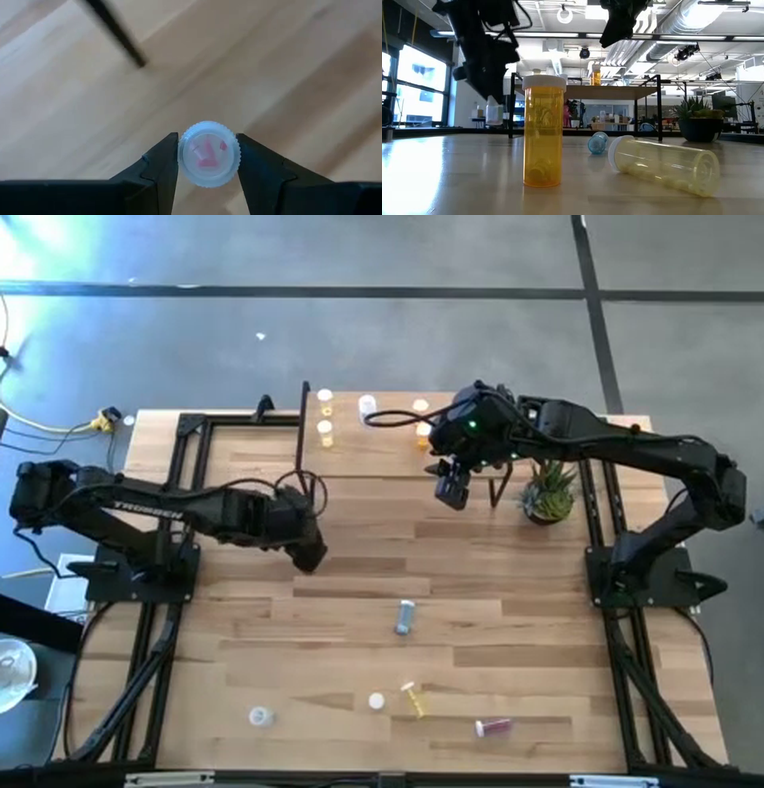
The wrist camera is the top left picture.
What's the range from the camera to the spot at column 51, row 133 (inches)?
approximately 7.4 in
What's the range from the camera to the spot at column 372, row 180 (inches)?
approximately 7.3 in
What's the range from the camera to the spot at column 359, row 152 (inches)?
approximately 7.4 in
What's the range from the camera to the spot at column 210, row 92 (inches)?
approximately 7.6 in
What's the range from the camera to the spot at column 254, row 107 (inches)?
approximately 7.5 in
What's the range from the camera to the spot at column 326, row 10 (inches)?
approximately 8.0 in
